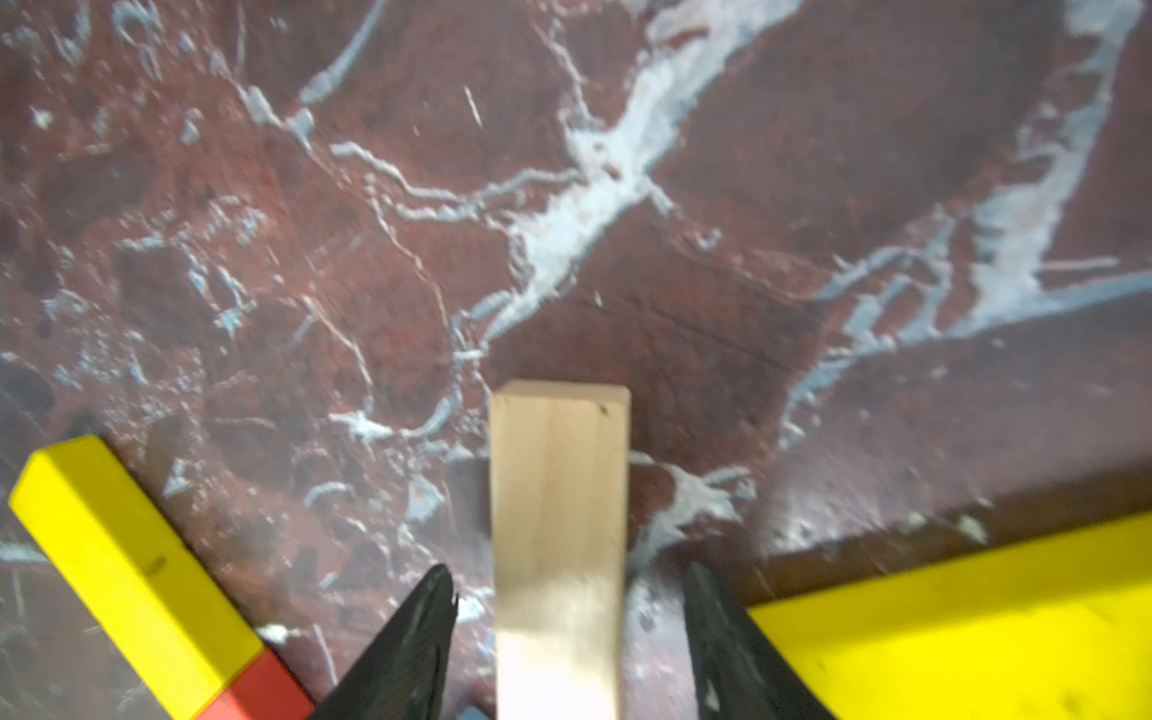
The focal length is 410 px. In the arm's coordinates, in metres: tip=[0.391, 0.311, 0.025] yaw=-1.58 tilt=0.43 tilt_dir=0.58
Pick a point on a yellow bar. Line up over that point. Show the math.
Yellow bar: pixel (90, 516)
Spot straight below the gripper: (569, 584)
Error right in the image ≈ -0.153 m
Error up in the image ≈ -0.001 m
Image right, in the arm's axes = (cos(yaw), sin(yaw)) = (cos(-1.58), sin(-1.58)) = (-0.009, -1.000)
Image up, in the arm's axes = (-sin(yaw), cos(yaw)) = (1.000, -0.009)
Move = error right × image right + error up × image up = -0.153 × (-0.009, -1.000) + (-0.001) × (1.000, -0.009) = (0.000, 0.153) m
Target = tip + move = (0.391, 0.311) + (0.000, 0.153) = (0.391, 0.464) m
Length of the move = √(0.000² + 0.153²) = 0.153 m
Lined up before the move (within 0.02 m)? 0.153 ≥ 0.02, so no
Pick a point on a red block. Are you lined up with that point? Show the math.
Red block: pixel (261, 696)
Spot straight below the gripper: (569, 584)
Error right in the image ≈ -0.100 m
Error up in the image ≈ -0.055 m
Image right, in the arm's axes = (cos(yaw), sin(yaw)) = (cos(-1.58), sin(-1.58)) = (-0.009, -1.000)
Image up, in the arm's axes = (-sin(yaw), cos(yaw)) = (1.000, -0.009)
Move = error right × image right + error up × image up = -0.100 × (-0.009, -1.000) + (-0.055) × (1.000, -0.009) = (-0.054, 0.100) m
Target = tip + move = (0.391, 0.311) + (-0.054, 0.100) = (0.337, 0.411) m
Length of the move = √((-0.054)² + 0.100²) = 0.114 m
Lined up (within 0.02 m)? 0.114 ≥ 0.02, so no
